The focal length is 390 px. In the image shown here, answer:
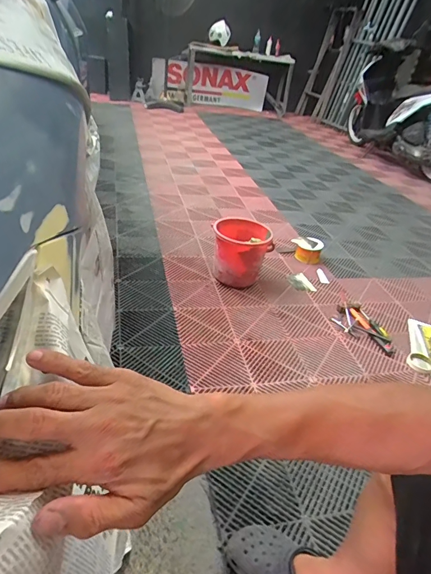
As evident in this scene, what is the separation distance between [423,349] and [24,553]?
151.3 cm

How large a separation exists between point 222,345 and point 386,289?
95.5 cm

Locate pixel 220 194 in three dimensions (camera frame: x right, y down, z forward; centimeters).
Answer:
(3.7, -65.1, 270.5)

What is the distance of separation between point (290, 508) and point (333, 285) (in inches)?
42.74

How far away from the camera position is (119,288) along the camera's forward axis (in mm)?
1557

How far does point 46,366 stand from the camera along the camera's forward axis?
29.8 centimetres

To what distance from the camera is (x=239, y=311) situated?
1.504 metres

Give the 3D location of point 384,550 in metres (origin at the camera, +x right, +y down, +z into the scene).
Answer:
(0.227, 0.354, 0.518)

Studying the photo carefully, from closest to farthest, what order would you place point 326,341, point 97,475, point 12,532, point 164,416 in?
point 12,532, point 97,475, point 164,416, point 326,341

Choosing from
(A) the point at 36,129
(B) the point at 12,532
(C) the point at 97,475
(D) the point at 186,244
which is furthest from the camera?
(D) the point at 186,244

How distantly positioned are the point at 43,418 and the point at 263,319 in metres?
1.250

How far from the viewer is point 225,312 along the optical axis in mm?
1487

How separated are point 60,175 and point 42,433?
293 mm

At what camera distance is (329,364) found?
1.318 meters

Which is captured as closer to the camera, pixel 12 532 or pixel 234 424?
pixel 12 532

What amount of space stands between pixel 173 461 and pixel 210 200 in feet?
7.449

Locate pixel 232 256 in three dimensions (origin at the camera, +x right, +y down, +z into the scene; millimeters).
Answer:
(69, -124, 1564)

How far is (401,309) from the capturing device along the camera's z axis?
1.687 m

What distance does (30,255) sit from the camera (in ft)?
1.114

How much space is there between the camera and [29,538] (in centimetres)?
23.9

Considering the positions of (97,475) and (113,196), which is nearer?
(97,475)

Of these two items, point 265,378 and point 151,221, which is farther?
point 151,221

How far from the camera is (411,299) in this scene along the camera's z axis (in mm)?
1781
